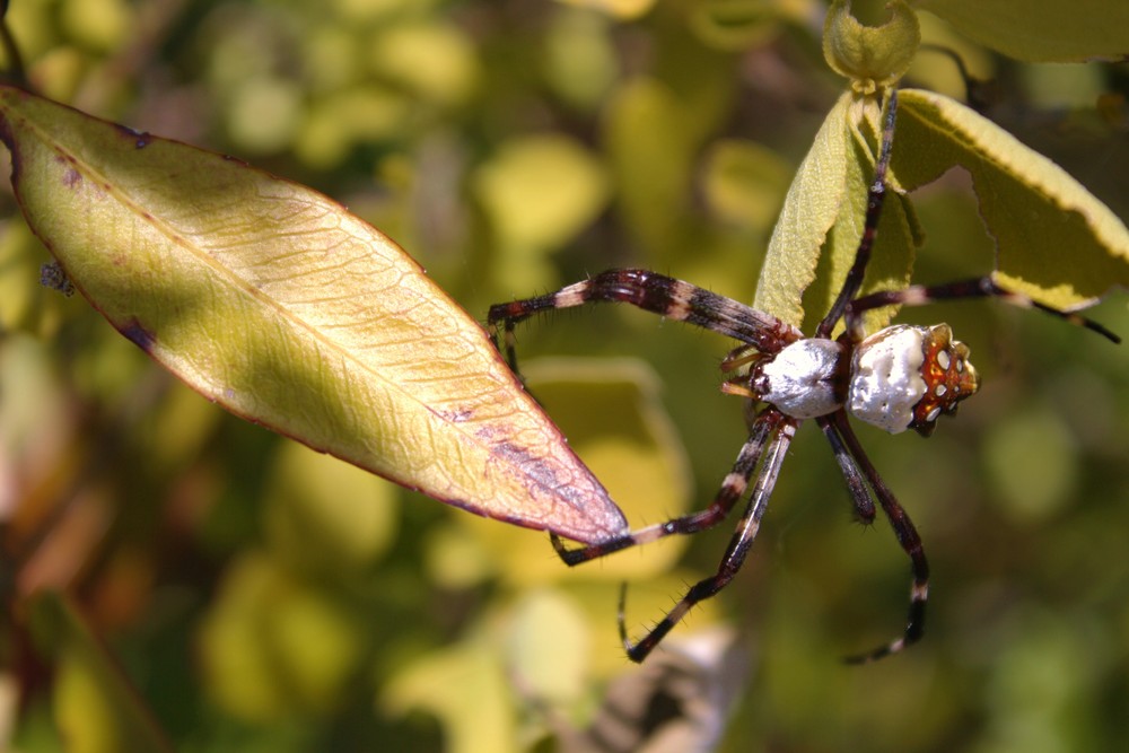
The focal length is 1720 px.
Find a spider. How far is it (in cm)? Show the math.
Location: (799, 393)
Endpoints: (551, 537), (1079, 316)
Apparent size = sqrt((1079 - 551)^2 + (537 - 316)^2) = 572 px
Physical size: about 4.0 cm
Depth = focal length * physical size / apparent size = 1720 * 4.0 / 572 = 12.0 cm
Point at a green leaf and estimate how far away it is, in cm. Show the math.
Location: (834, 225)
Endpoints: (807, 329), (866, 98)
Apparent size = sqrt((866 - 807)^2 + (329 - 98)^2) = 238 px
Physical size: about 1.4 cm
Depth = focal length * physical size / apparent size = 1720 * 1.4 / 238 = 10.1 cm
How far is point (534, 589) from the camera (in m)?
0.127
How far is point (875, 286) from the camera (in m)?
0.103
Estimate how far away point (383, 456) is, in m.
0.092
